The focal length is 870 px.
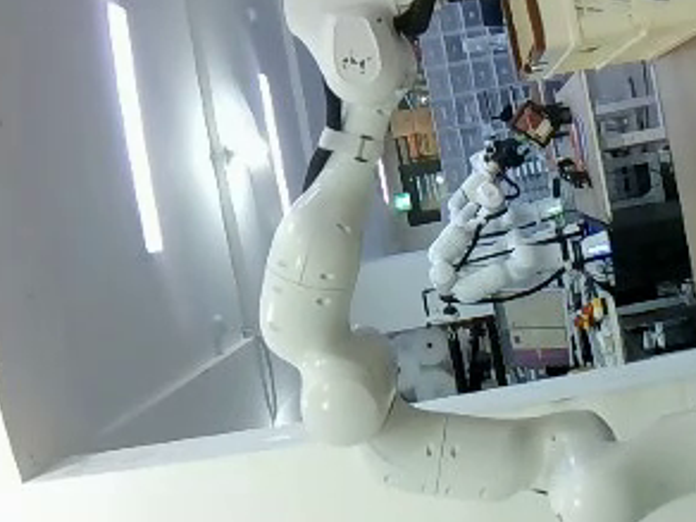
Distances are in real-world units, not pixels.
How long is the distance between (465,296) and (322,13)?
2104 mm

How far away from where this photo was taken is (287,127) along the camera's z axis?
16.622 ft

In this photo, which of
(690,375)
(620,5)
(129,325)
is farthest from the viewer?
(129,325)

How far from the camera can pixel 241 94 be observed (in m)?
4.385

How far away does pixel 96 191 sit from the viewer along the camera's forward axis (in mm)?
2740

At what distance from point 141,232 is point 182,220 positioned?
379mm

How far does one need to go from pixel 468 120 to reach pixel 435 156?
415 millimetres

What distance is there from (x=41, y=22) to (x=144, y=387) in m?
1.223

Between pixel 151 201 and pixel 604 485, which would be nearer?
pixel 604 485

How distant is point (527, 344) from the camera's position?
3.269 meters

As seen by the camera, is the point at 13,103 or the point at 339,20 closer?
the point at 339,20

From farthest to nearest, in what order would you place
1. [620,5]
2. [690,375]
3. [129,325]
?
[129,325]
[690,375]
[620,5]

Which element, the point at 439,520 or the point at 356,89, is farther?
the point at 439,520

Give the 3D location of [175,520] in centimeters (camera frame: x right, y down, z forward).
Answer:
(-42.3, 61.1, 198.9)

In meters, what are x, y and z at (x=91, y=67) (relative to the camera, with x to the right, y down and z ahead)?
(-0.878, -0.650, 2.827)

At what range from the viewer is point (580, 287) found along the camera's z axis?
2.787 m

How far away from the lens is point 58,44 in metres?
2.619

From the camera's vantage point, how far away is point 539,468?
3.339ft

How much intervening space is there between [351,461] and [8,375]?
0.911 m

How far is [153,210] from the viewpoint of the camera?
10.412ft

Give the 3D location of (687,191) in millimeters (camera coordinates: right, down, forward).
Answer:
(441, -93, 1071)

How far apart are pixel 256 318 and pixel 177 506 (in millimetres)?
2140

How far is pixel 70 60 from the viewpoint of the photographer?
2.672m
